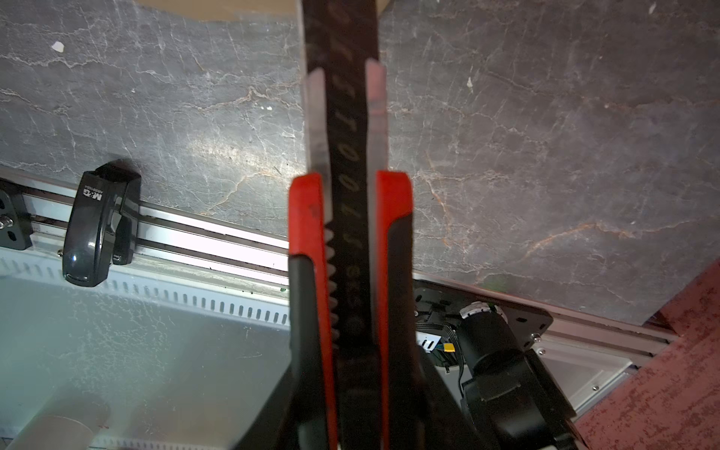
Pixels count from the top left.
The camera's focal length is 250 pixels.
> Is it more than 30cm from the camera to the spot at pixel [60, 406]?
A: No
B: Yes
B
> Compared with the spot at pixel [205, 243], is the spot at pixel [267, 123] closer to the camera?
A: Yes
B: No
A
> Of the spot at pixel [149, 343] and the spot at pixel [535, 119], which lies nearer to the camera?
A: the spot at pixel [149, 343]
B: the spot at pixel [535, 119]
B
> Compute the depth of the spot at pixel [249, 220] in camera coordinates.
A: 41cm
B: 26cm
B
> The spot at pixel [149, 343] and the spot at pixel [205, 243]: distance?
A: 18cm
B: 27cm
A
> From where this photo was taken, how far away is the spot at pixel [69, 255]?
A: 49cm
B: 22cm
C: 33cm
B
